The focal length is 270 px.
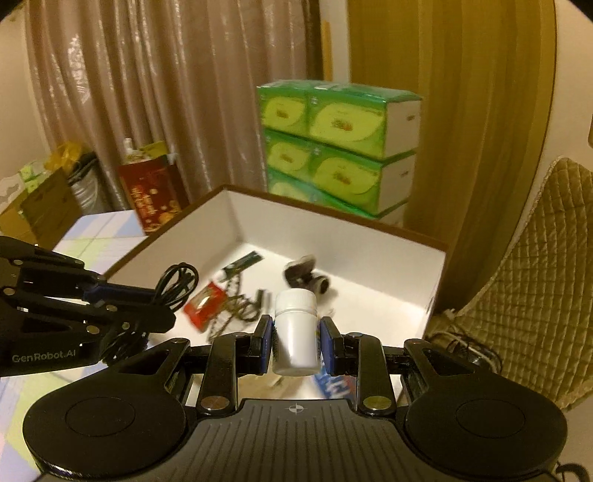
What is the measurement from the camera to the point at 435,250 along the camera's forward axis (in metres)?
0.278

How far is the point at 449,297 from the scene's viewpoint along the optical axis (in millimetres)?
742

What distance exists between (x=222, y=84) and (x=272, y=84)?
96.0cm

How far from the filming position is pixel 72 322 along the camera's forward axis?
9.5 centimetres

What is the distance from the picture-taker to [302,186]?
1.511 feet

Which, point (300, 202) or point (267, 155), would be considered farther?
point (267, 155)

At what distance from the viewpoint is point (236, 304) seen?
14.11 inches

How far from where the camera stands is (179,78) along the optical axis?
1070mm

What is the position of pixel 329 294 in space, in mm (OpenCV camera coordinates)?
(47, 52, 384)

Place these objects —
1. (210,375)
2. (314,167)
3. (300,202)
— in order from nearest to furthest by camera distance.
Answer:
1. (210,375)
2. (300,202)
3. (314,167)

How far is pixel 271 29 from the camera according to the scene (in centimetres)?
92.3

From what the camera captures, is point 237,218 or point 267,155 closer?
point 237,218

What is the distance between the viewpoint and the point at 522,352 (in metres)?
0.456

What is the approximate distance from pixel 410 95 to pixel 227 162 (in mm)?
1293

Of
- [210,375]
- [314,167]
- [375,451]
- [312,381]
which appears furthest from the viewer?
[314,167]

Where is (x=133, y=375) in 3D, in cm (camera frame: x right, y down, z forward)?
(-4.4, 3.2, 6.1)

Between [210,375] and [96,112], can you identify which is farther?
[96,112]

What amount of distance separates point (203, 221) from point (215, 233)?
3.5 centimetres

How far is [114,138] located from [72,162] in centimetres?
29.0

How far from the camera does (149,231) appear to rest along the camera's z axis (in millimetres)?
526

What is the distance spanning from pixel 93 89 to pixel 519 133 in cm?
185.1

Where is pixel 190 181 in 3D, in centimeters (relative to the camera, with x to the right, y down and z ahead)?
(-59.4, -42.3, 144.4)

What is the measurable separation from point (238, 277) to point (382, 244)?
0.733 ft
